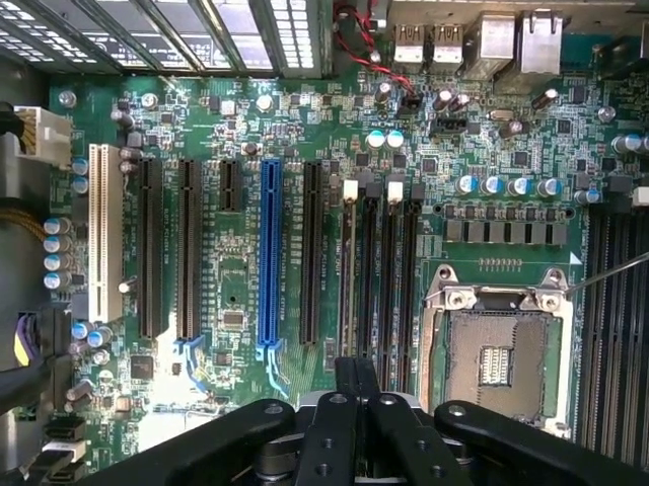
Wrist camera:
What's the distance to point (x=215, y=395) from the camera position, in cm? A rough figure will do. 21
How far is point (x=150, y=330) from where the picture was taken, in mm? 196
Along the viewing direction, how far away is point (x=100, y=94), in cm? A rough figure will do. 20
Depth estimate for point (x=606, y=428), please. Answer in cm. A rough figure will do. 20
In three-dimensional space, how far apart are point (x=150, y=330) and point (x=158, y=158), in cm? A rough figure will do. 9
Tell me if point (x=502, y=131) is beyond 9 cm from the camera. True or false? true
